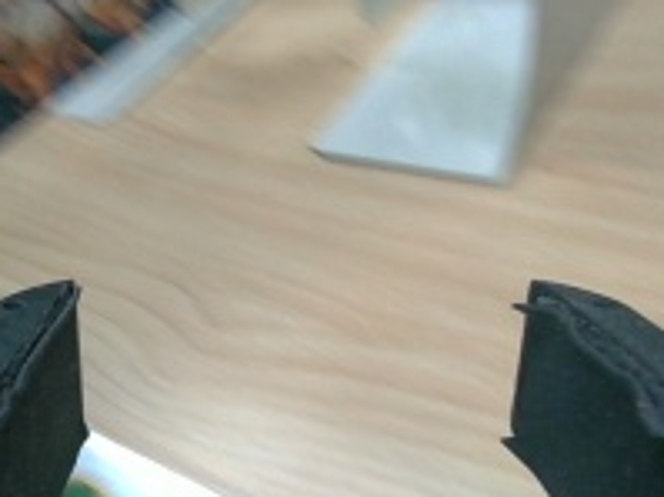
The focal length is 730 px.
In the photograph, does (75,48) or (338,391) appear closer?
(338,391)

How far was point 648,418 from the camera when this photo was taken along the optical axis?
2.89 inches

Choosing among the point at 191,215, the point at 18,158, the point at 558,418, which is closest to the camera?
the point at 558,418

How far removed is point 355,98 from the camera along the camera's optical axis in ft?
1.065

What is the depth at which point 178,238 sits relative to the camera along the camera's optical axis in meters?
0.287

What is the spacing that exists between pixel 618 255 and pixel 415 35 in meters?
0.167

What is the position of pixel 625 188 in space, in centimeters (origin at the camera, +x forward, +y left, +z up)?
(24.7, -9.3, 1.9)

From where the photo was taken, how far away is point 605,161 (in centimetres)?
25.8

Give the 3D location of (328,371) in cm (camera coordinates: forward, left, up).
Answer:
(22.0, 0.2, -3.7)

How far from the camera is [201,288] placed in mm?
262

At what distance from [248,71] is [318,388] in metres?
0.210

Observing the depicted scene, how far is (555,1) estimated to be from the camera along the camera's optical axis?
0.844ft

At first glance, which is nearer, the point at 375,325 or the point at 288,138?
the point at 375,325

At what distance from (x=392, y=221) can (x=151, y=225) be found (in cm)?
10.3

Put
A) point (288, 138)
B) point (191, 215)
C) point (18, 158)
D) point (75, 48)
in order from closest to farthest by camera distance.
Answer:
point (191, 215)
point (288, 138)
point (18, 158)
point (75, 48)

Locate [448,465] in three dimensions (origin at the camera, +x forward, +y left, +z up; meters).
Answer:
(0.189, -0.029, -0.056)

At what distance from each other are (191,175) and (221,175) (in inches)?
0.62

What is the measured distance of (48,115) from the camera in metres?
0.401

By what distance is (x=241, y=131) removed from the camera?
33.3 centimetres

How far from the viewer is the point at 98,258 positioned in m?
0.291

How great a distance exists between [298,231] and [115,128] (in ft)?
0.489

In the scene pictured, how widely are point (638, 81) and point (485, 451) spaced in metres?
0.166

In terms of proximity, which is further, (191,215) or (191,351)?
(191,215)
